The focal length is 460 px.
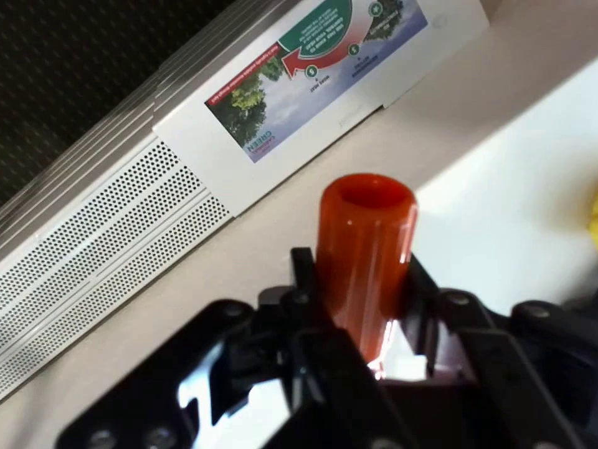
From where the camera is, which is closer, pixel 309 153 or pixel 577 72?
pixel 577 72

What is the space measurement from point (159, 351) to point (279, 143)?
1.165 feet

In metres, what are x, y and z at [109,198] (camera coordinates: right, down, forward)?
(-0.181, -0.025, 0.428)

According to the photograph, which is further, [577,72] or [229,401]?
[577,72]

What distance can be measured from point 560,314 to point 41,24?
1034mm

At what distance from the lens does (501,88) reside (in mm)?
347

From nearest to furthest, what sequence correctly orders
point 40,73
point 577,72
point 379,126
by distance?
point 577,72, point 379,126, point 40,73

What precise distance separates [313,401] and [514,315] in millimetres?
67

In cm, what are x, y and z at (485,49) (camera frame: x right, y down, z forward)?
(16.6, -15.6, 42.0)

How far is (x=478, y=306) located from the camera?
0.418 ft

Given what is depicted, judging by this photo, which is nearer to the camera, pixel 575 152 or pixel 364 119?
pixel 575 152

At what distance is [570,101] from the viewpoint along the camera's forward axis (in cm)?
30.1

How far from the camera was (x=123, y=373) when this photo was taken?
1.249 feet

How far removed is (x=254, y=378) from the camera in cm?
11.9

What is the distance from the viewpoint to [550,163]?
315mm

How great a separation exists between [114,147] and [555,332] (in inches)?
17.33

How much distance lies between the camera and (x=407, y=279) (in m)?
0.15

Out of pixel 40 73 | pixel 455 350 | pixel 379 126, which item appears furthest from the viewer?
pixel 40 73

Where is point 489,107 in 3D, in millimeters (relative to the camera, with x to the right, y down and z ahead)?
(135, -83, 335)

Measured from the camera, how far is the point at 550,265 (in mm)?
352

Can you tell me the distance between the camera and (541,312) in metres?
0.12

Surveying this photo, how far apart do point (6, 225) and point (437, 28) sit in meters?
0.53

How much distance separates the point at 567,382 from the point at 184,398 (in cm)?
9.3
